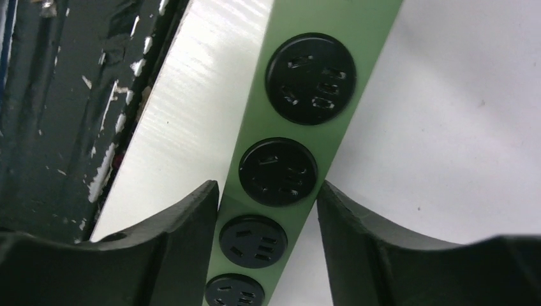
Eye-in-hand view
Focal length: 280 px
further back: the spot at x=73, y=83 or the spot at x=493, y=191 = The spot at x=493, y=191.
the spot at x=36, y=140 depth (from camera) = 15.6 centimetres.
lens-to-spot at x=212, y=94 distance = 14.4 centimetres.
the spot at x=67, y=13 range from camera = 12.7 centimetres.
